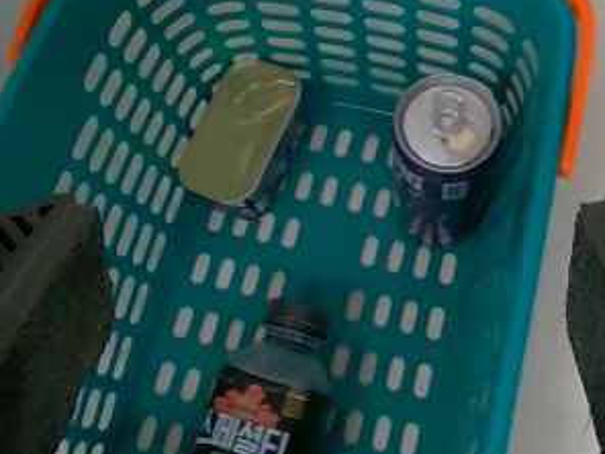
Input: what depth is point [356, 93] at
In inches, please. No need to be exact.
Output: 22 in
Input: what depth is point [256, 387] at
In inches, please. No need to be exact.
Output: 18 in
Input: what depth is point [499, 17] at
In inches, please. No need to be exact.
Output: 16 in
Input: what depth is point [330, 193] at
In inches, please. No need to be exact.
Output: 22 in
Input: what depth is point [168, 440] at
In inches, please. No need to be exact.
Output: 21 in
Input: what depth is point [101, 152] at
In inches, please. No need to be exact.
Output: 18 in
